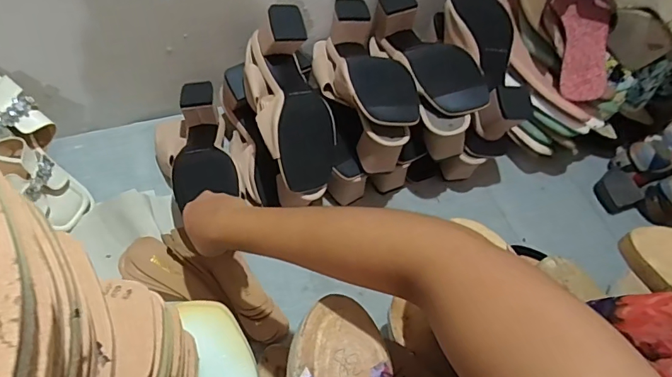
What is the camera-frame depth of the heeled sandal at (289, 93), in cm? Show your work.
Edges: (267, 14), (322, 198)
Real size across the view ≈ 25.5 cm
Size in pixels = √((322 - 267)² + (198 - 14)²) = 192 px
Focal length ≈ 450 px
Depth = focal length × real size / size in pixels = 450 × 25.5 / 192 = 59.8 cm
